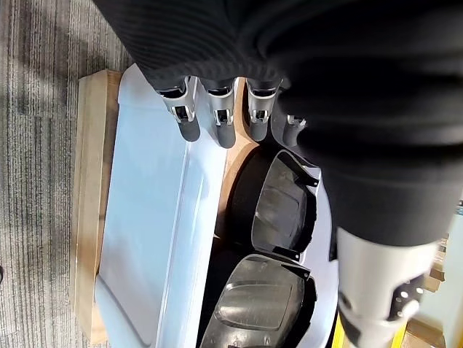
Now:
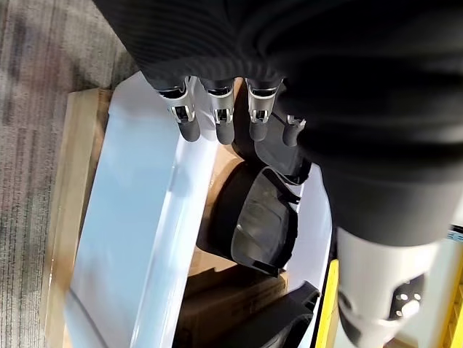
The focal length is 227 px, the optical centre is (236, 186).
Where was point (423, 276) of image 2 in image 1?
on the gripper
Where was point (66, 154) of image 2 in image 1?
[82, 140]
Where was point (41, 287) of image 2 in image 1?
[69, 270]
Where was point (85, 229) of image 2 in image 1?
[108, 212]
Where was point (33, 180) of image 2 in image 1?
[53, 168]
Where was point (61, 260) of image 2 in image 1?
[85, 244]
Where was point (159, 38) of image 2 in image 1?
on the gripper
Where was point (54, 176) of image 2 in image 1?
[72, 163]
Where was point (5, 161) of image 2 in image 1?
[25, 150]
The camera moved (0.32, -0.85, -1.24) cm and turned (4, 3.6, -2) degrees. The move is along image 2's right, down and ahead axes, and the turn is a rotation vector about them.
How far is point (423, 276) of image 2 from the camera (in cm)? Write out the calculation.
Same point in image 1: it moves with the camera, so can't triangulate
Depth by eye ≈ 6.2 cm
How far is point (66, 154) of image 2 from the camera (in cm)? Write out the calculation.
Same point in image 1: (82, 140)
Lens distortion: small
With the camera's turn undone = (82, 140) rotated by (-4, -3.6, 2) degrees = (64, 149)
Parallax in y = 149 - 154 = -5 px, too small to triangulate
Depth by eye ≈ 51.1 cm
